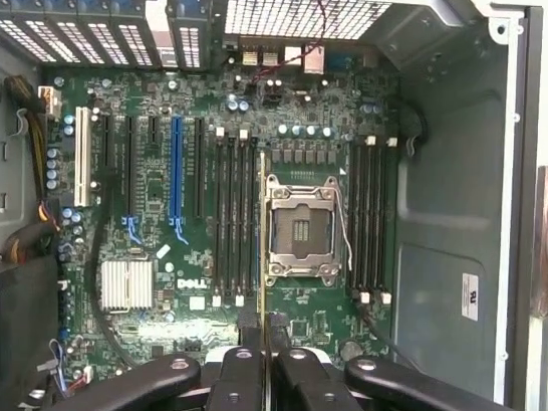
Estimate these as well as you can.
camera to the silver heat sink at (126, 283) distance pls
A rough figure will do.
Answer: About 14 in
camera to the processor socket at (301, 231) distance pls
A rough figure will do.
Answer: About 14 in
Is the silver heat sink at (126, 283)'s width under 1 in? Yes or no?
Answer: No
